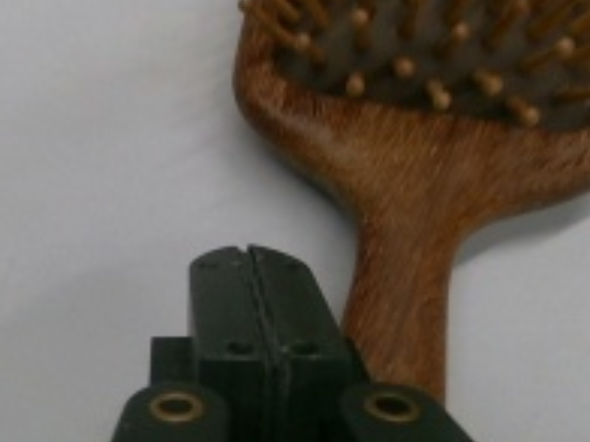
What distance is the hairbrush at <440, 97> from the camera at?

11.7 cm.

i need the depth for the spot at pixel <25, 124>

14.8 cm.

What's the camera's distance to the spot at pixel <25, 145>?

14.6 cm.

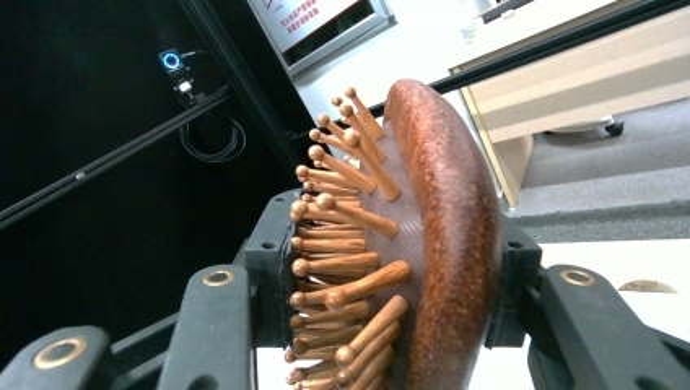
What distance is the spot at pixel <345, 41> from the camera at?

144.2 cm.

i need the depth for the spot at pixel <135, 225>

127.7 cm.

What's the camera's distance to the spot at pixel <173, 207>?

137.4 cm.

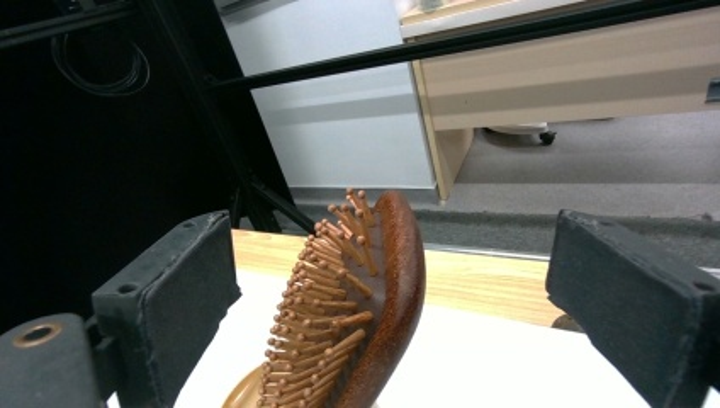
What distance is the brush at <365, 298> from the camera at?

12.0 cm.

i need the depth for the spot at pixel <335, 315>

12.0 cm.

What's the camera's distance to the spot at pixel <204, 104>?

135.0 cm.

